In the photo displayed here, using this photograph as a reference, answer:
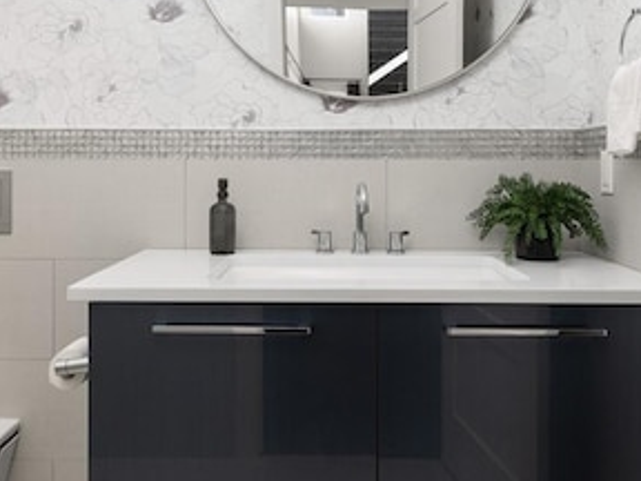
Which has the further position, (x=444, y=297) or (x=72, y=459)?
(x=72, y=459)

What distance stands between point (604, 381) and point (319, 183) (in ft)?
2.97

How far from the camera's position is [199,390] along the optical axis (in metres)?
1.46

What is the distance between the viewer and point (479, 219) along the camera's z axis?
6.54 ft

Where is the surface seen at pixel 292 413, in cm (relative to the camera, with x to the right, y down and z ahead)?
(-5, 33, 146)

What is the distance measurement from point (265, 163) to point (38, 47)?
0.70 metres

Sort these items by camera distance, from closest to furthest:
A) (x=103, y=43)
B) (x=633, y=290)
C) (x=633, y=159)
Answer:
(x=633, y=290), (x=633, y=159), (x=103, y=43)

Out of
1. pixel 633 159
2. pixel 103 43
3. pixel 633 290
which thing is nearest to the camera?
pixel 633 290

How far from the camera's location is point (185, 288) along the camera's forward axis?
4.71 feet

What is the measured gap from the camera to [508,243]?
74.4 inches

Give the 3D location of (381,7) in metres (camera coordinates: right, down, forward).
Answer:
(0.17, -0.63, 1.96)

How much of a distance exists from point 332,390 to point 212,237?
25.7 inches

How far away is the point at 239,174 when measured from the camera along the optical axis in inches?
79.7

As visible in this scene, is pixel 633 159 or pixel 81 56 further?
pixel 81 56

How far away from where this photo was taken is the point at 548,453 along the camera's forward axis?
1453 mm

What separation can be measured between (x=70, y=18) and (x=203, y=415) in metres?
1.18

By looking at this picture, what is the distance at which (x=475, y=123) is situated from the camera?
6.63 feet

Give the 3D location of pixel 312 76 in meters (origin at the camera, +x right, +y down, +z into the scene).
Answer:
(-0.02, -0.45, 2.00)

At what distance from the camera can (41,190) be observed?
79.5 inches

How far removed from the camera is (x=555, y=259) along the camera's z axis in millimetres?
1864

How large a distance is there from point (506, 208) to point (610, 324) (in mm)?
470

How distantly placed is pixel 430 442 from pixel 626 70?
0.88 m

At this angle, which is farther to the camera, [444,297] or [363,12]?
[363,12]
